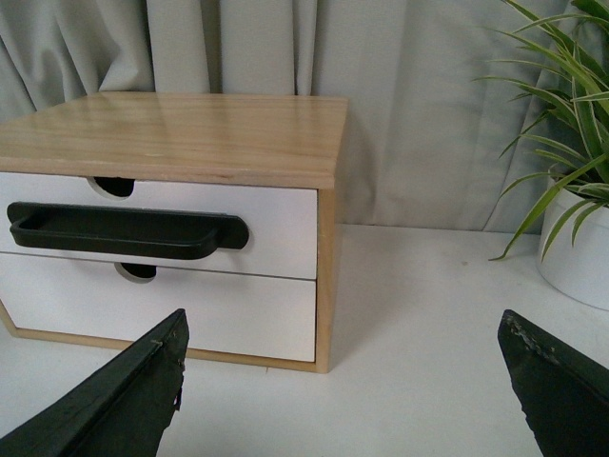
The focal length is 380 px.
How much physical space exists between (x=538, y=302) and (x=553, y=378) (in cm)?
45.2

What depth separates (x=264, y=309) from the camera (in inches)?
12.83

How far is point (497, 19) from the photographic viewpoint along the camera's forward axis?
447 mm

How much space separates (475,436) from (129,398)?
0.329 metres

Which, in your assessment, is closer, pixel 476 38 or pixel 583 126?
pixel 583 126

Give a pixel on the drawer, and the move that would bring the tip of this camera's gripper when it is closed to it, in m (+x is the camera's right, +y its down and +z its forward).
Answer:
(276, 229), offset (-0.029, -0.025, 0.182)

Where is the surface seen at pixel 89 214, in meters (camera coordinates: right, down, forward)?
(-0.168, -0.014, 0.295)

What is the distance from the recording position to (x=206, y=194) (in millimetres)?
277

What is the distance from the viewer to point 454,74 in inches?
18.97

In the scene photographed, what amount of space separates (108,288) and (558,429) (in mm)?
350

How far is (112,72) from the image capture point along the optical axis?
0.508 metres

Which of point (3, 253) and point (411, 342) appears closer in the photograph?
point (3, 253)

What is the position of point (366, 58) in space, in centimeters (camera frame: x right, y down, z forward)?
(7.7, -21.9, 47.3)

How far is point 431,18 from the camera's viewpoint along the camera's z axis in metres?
0.452

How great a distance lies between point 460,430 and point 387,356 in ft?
0.302

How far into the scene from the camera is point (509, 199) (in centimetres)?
56.1

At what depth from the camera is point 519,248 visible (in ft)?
1.835

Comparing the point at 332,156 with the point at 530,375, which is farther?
the point at 332,156
